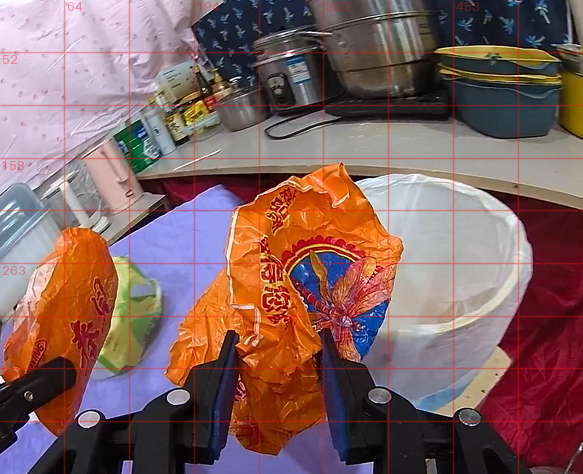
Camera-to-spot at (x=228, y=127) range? I'd say 94.5 cm.
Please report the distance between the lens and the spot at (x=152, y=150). Depth: 103.4 cm.
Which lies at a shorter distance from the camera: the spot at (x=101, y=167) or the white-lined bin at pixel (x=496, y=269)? The white-lined bin at pixel (x=496, y=269) sits closer.
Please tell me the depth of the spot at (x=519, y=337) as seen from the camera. The depth is 50.6 cm.
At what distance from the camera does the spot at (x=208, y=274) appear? Maybe 39.2 cm.
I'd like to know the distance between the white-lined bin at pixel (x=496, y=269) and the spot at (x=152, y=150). About 112.7 cm apart.
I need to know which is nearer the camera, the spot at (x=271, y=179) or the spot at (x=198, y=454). The spot at (x=198, y=454), I think.
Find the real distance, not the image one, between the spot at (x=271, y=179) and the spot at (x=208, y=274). It comes to 36.4 cm.
